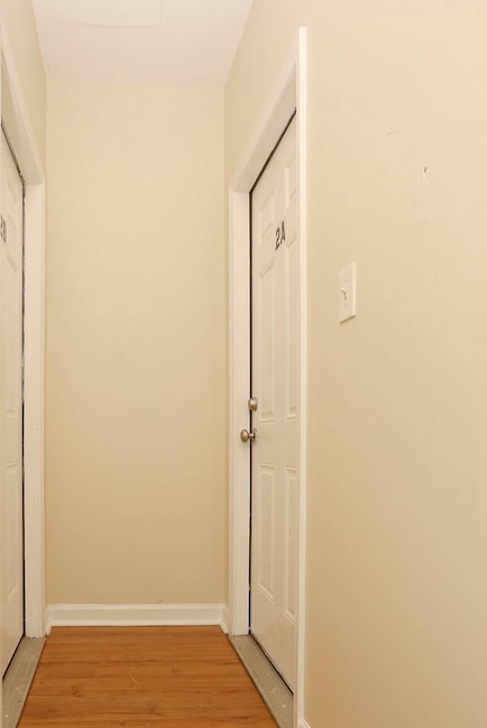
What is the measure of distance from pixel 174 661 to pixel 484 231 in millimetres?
2094

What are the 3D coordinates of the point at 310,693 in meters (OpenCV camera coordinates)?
(0.18, 0.89, 1.67)

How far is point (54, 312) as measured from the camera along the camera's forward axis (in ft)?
9.89

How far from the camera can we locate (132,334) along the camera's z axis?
3083 mm

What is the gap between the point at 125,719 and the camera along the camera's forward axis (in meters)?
1.89

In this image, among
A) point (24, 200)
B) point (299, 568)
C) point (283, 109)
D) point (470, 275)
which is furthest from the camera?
point (24, 200)

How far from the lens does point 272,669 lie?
2.32 meters

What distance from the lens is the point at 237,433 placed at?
9.39 ft

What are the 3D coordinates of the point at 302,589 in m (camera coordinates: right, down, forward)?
(0.16, 0.63, 1.75)

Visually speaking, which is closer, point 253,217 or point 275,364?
point 275,364

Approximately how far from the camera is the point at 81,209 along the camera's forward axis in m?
3.10

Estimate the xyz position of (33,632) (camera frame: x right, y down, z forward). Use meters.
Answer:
(-0.91, 1.16, 2.64)

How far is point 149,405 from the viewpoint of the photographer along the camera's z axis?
3.06 m

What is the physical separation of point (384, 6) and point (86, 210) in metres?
2.02

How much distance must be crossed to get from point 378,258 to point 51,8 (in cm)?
207

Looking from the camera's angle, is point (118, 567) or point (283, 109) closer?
point (283, 109)

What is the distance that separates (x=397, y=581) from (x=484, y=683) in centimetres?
30

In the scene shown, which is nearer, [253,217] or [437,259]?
[437,259]

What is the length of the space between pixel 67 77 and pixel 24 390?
152cm

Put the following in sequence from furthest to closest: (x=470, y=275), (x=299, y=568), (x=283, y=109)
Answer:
(x=283, y=109) > (x=299, y=568) > (x=470, y=275)

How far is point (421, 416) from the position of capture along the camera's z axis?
1.12 meters

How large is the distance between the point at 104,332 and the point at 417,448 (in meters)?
2.18

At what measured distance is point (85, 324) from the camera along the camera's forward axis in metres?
3.04
